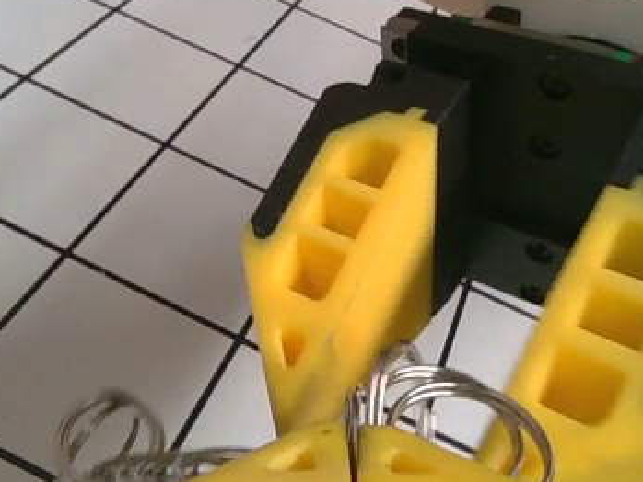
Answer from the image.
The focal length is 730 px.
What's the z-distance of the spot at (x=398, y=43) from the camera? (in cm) 16.4 cm from the camera.
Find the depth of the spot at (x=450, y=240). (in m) Roughly 0.165 m from the viewpoint.
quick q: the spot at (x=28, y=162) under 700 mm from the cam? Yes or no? yes
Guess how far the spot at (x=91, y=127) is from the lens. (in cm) Maybe 43.8 cm.
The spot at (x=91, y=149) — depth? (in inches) That's 16.8 in.
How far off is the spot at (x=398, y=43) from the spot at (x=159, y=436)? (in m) My estimate is 0.226 m.
